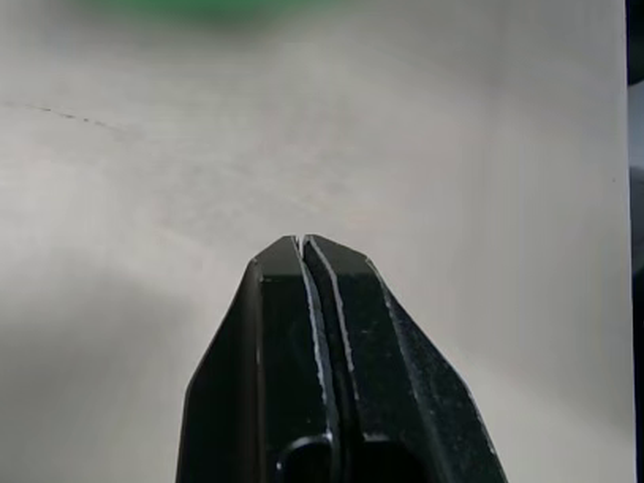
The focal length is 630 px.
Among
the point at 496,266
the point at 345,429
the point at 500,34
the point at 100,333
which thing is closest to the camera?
the point at 345,429

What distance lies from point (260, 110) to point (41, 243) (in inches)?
2.85

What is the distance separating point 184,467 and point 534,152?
0.560ft

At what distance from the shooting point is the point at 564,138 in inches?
8.32

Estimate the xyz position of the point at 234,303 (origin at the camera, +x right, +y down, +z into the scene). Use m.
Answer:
(-0.011, 0.008, 0.080)

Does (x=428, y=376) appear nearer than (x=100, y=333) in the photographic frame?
Yes

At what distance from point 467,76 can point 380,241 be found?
7.7 centimetres

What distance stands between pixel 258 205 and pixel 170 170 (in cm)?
2.5

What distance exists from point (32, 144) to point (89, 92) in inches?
0.88

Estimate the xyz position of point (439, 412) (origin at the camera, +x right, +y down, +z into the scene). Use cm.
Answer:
(1.2, 1.7, 6.6)

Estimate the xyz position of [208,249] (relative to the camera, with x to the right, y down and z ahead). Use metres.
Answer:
(-0.028, 0.002, 0.151)

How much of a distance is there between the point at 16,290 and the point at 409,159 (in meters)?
0.11

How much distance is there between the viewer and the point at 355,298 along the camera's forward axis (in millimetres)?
74

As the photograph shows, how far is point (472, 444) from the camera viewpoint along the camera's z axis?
0.07 metres

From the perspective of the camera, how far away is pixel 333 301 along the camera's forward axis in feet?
0.24

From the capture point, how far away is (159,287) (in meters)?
0.14

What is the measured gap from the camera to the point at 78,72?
0.16 metres

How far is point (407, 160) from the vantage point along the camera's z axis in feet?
0.62

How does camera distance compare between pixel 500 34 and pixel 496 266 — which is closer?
pixel 496 266

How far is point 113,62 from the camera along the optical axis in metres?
0.17

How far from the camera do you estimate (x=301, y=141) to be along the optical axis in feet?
0.58

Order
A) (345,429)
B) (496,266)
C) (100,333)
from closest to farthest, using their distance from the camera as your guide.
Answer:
(345,429)
(100,333)
(496,266)
